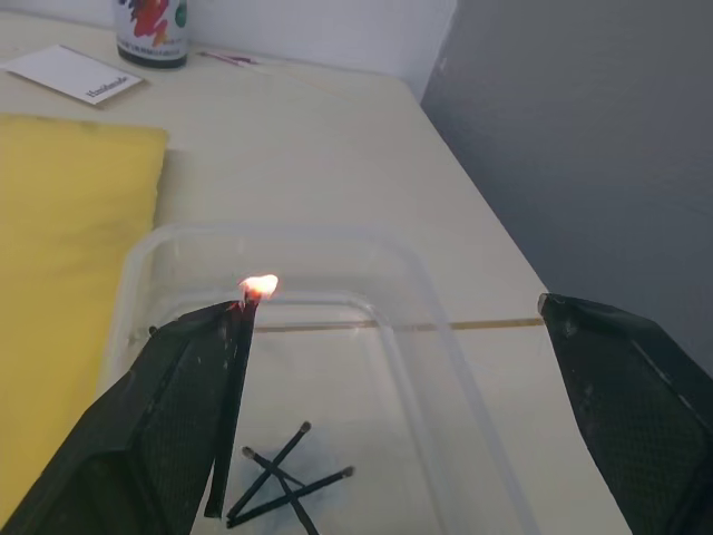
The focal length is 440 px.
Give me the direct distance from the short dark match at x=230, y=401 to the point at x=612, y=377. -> 72mm
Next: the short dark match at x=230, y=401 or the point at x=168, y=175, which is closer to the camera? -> The short dark match at x=230, y=401
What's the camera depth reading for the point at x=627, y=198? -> 323mm
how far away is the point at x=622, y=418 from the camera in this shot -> 73mm
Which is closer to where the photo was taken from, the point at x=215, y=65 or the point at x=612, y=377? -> The point at x=612, y=377
